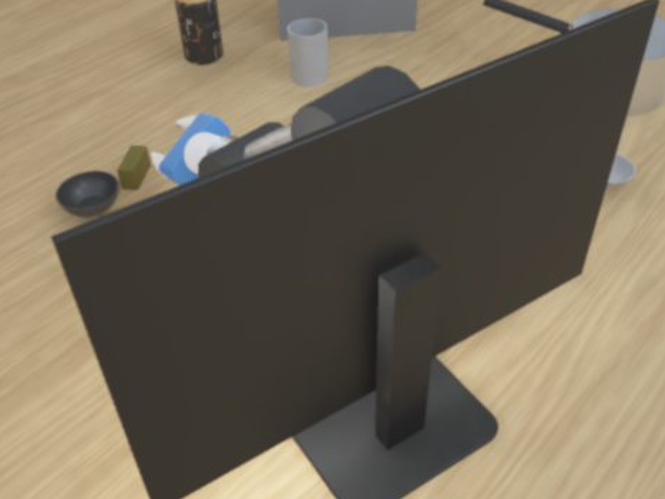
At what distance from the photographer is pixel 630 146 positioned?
4.370 ft

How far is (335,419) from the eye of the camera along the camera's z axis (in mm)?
918

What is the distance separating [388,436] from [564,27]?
91.9cm

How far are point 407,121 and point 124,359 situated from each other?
0.979 feet

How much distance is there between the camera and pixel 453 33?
5.425 feet

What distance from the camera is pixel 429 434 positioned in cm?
90.1

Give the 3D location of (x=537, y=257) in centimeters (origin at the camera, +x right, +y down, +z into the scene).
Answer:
(23.6, 0.9, 87.7)

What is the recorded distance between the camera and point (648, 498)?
848mm

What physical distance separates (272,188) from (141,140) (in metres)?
0.883

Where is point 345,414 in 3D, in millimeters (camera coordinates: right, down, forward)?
(15, 202, 924)

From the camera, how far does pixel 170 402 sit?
0.652 meters

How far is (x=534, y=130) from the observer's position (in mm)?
727

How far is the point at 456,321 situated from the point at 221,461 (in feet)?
0.994

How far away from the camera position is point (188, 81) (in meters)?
1.536

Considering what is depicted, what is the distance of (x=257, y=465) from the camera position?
2.905 feet

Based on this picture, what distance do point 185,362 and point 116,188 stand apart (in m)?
0.681

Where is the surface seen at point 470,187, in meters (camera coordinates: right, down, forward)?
(0.131, -0.059, 0.722)
